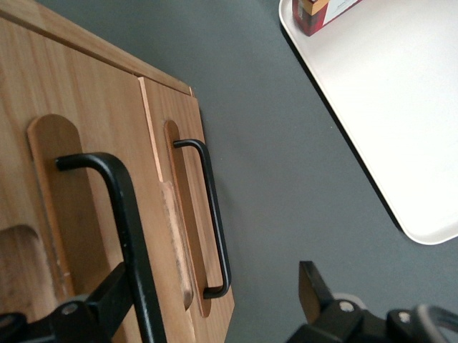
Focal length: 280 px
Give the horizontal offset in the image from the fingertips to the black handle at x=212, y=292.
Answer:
For the black handle at x=212, y=292: 1.2 cm to the left.
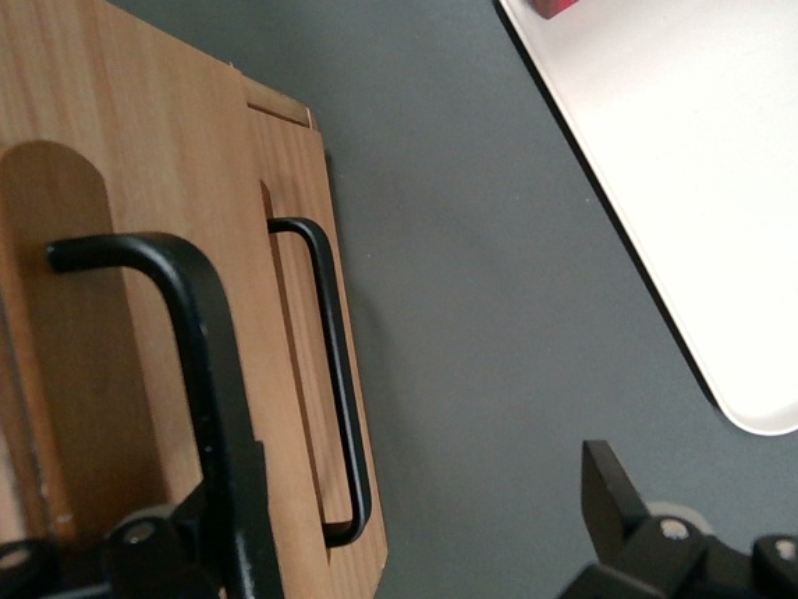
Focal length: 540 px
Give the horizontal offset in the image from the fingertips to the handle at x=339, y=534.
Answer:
For the handle at x=339, y=534: 4.8 cm to the left.
